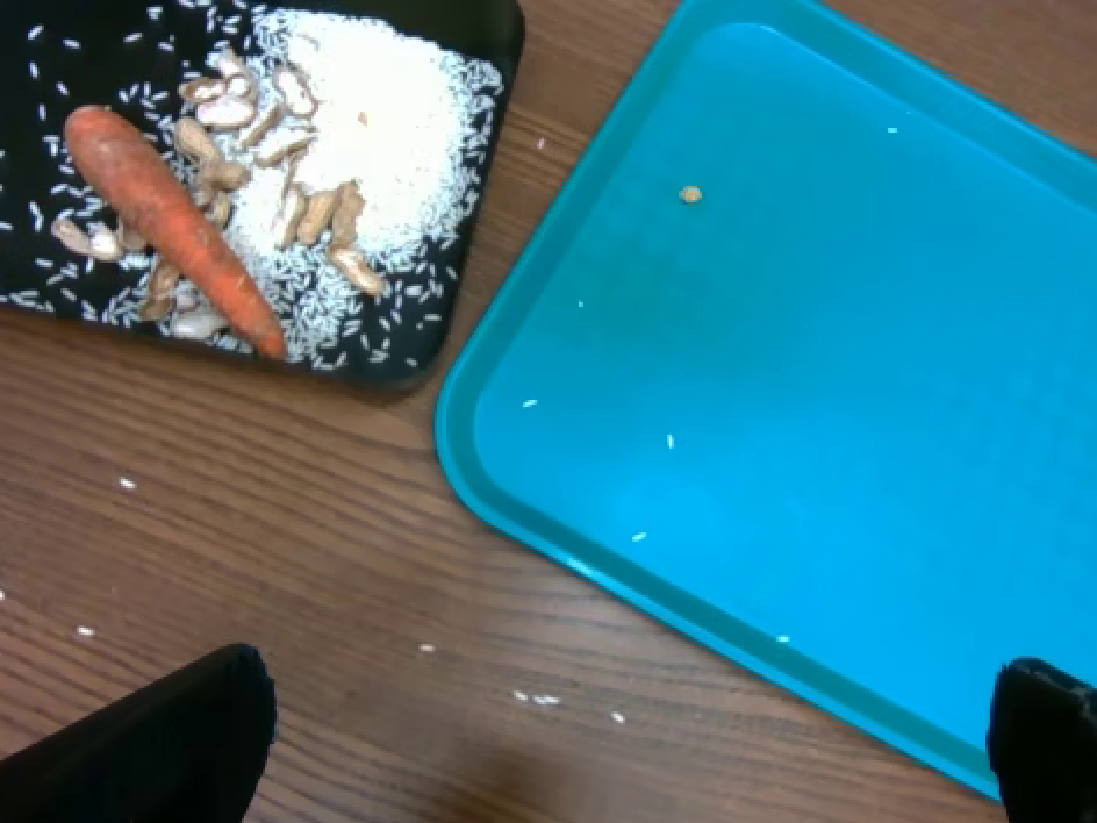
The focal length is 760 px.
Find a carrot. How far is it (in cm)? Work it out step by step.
Position in the image: (117, 161)
Edges: (72, 113), (283, 339)
Span in the image = sqrt((283 - 72)**2 + (339 - 113)**2) = 309 px
Actual span ~ 11.8 cm
Distance = focal length * actual span / span in the image = 760 * 11.8 / 309 = 29.0 cm
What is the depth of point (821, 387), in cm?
34.6
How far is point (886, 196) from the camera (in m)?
0.373
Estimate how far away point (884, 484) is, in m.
0.340
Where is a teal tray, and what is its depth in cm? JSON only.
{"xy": [902, 405], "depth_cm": 35.0}
